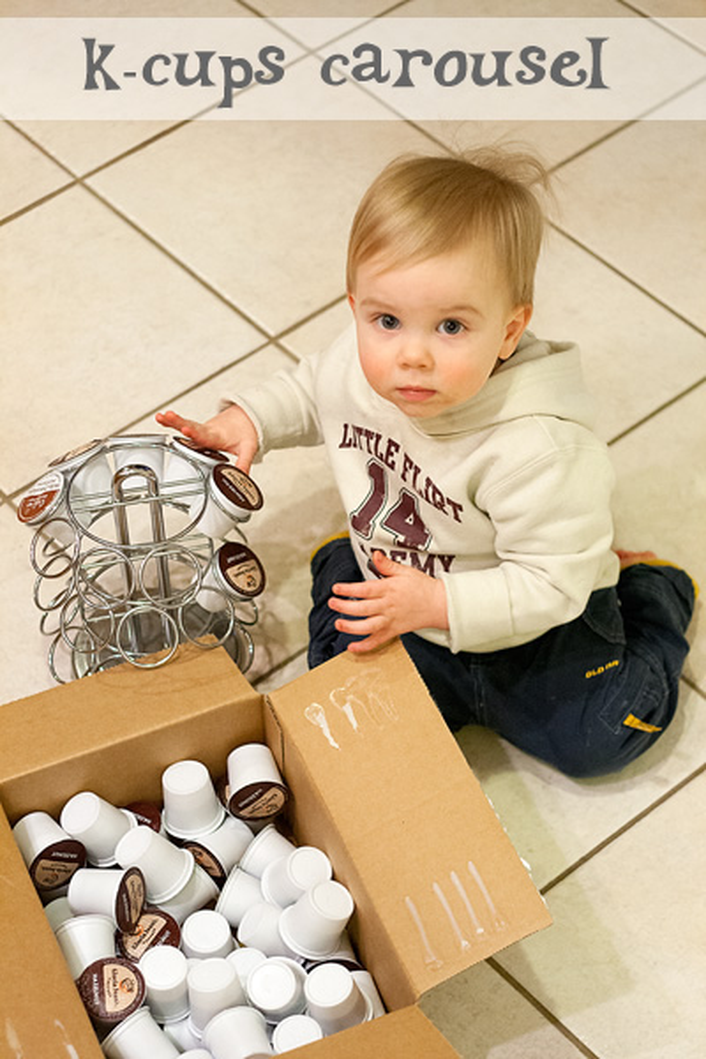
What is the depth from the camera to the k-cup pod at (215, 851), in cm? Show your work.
Opposite edges: (200, 868), (246, 824)
True size parallel to the image plane ≈ 5.1 cm
Apparent size = √((246 - 200)² + (868 - 824)²) = 64 px
Focal length ≈ 1330 px
Depth = focal length · true size / apparent size = 1330 · 5.1 / 64 = 106.0 cm
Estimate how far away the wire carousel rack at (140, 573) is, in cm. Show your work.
Opposite edges: (17, 507), (262, 507)
True size parallel to the image plane ≈ 20.1 cm
Apparent size = 262 - 17 = 245 px
Depth = focal length · true size / apparent size = 1330 · 20.1 / 245 = 109.1 cm
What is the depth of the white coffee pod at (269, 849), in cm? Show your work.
Opposite edges: (281, 834), (246, 873)
True size parallel to the image plane ≈ 4.1 cm
Apparent size = √((281 - 246)² + (873 - 834)²) = 52 px
Depth = focal length · true size / apparent size = 1330 · 4.1 / 52 = 104.9 cm
